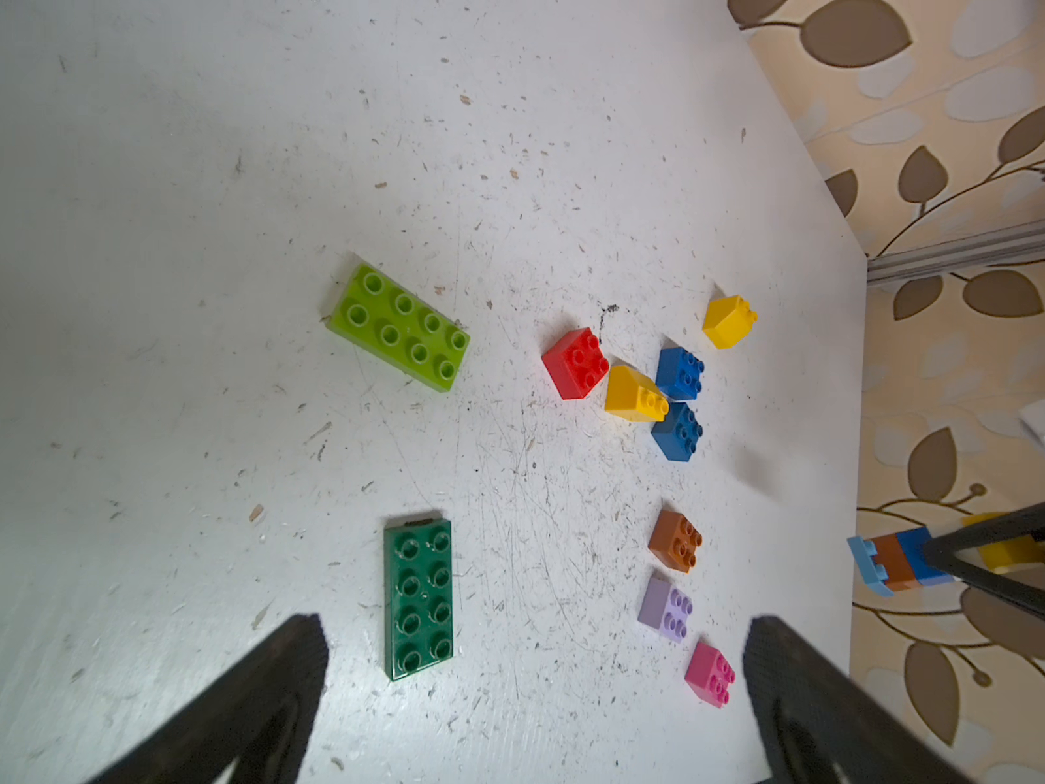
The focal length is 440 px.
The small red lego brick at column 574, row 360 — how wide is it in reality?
3.6 cm, roughly.

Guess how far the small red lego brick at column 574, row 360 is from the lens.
About 26.5 cm.

